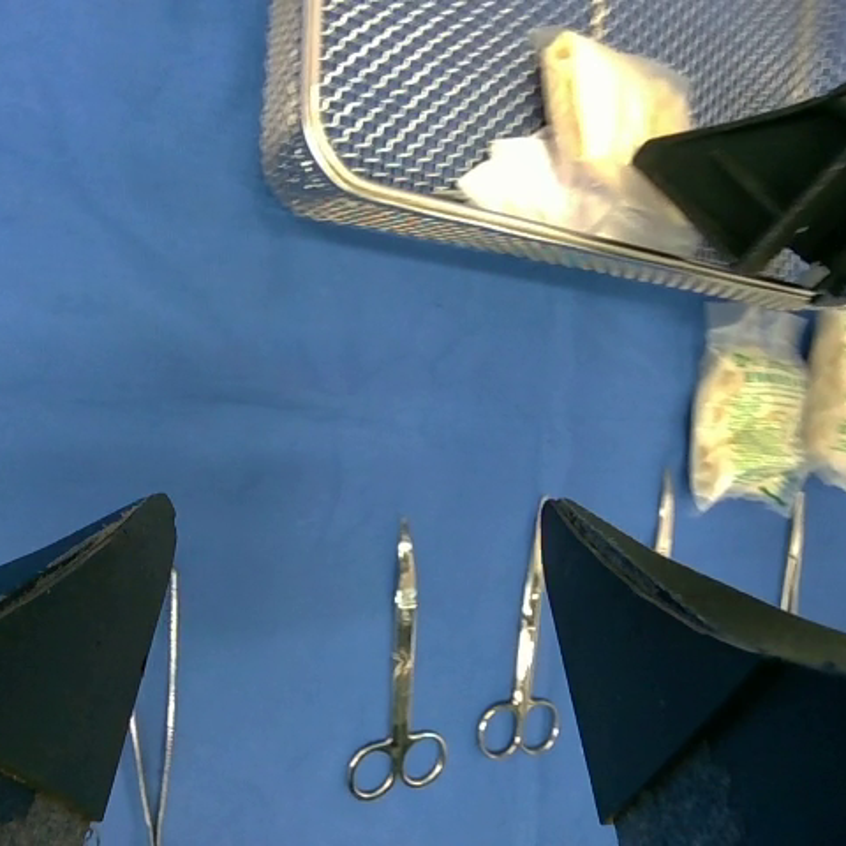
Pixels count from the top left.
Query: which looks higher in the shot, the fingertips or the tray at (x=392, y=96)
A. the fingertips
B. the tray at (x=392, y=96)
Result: B.
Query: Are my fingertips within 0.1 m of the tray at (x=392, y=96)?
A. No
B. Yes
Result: A.
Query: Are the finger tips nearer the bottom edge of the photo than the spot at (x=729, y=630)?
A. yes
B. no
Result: B.
